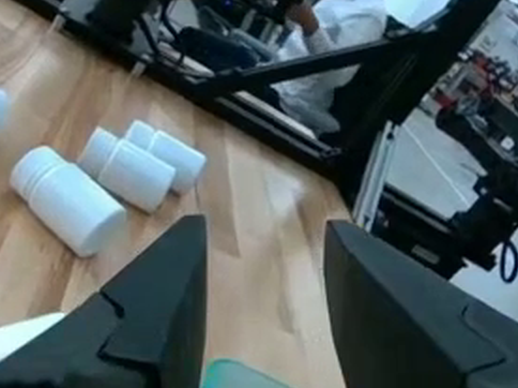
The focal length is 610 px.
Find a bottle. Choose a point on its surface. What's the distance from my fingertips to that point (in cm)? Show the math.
Where the fingertips would meet: at (274, 251), depth ≈ 11.0 cm
Bottle: at (74, 207), depth ≈ 37.8 cm
Forward = object depth − fingertip depth = 37.8 − 11.0 = 26.8 cm
Right of the fingertips ≈ -9.9 cm
Down from the fingertips ≈ 1.9 cm
Distance = √(forward² + right² + down²) = √(26.8² + (-9.9)² + 1.9²) = 28.6 cm
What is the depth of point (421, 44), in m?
0.747
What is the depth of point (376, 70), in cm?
78.0
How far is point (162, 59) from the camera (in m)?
0.759
